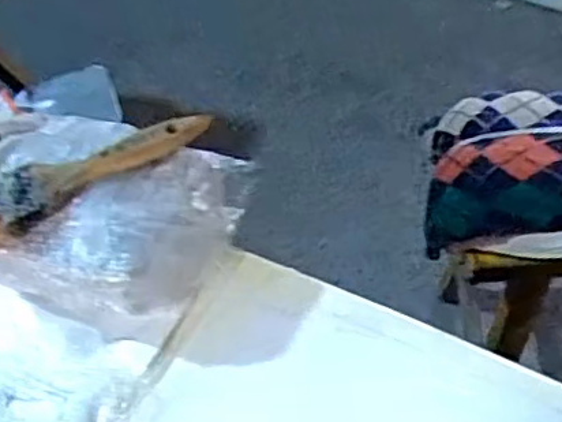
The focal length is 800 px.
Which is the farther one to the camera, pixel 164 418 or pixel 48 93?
pixel 48 93

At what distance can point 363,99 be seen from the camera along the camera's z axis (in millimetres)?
1441

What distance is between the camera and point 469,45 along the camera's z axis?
1507mm

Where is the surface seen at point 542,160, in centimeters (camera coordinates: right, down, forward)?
(25.6, -5.0, 77.0)

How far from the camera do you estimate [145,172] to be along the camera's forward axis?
52.6 centimetres

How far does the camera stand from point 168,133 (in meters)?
0.52

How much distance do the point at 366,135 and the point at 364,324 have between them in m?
0.90

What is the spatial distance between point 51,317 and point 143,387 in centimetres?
8.4

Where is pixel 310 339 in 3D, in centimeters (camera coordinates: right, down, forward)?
(1.9, 8.3, 51.5)

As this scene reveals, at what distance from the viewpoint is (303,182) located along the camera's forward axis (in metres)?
1.32

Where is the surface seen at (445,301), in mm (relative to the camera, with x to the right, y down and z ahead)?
(247, 135, 1181)

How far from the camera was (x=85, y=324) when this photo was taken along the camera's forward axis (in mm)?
534

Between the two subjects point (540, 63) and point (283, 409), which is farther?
point (540, 63)

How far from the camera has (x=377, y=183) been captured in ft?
4.25

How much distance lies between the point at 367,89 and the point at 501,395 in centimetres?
104.9

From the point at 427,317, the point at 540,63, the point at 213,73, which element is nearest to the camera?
the point at 427,317

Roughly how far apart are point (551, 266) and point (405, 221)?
19.67 inches

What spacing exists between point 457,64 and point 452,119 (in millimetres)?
700

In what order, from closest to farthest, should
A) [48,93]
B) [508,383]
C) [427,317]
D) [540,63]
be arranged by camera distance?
[508,383] < [48,93] < [427,317] < [540,63]

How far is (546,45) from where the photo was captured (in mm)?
1490

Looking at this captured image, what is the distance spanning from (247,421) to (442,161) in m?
0.41

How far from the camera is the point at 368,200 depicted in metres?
1.28

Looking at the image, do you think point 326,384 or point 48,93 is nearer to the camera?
point 326,384
